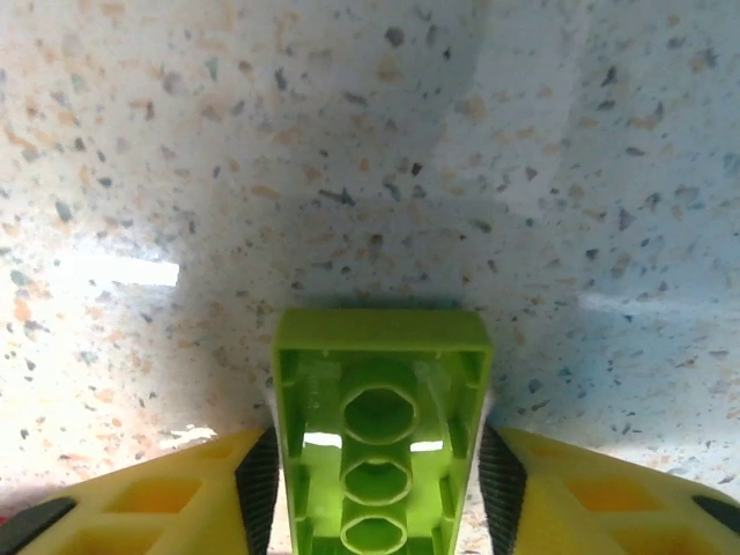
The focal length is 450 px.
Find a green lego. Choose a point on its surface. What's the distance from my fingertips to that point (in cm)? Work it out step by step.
Where the fingertips would meet: pixel (378, 450), depth ≈ 9.3 cm
Green lego: pixel (382, 387), depth ≈ 6.9 cm
Ahead = object depth - fingertip depth = 6.9 - 9.3 = -2.4 cm
Right of the fingertips ≈ 0.0 cm
Down from the fingertips ≈ -1.8 cm
Distance = √(ahead² + right² + down²) = √((-2.4)² + 0.0² + (-1.8)²) = 3.0 cm
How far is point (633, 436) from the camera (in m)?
0.093
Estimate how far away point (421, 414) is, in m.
0.081
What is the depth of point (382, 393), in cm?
7.6
